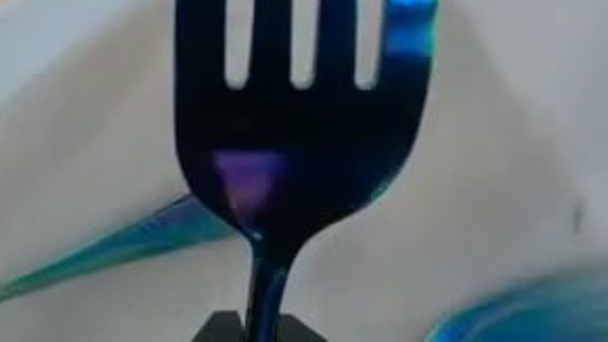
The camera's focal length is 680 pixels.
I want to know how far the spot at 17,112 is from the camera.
0.169 metres
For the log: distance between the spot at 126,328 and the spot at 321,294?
0.056 metres
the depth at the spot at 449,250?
0.199 metres
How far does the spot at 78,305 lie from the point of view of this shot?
0.181 metres
